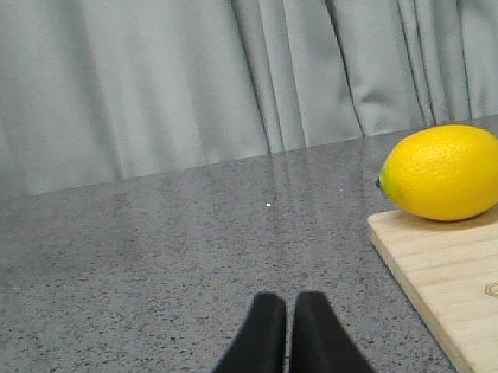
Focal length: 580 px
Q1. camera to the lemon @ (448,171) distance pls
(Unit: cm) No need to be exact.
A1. 37 cm or so.

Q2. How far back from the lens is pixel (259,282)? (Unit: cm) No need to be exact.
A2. Roughly 40 cm.

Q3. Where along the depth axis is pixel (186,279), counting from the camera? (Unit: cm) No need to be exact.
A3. Roughly 43 cm from the viewpoint.

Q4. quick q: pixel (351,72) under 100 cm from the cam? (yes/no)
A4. yes

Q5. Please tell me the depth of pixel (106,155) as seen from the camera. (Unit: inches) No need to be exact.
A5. It's about 30 in away.

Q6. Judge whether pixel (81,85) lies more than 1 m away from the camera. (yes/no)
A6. no

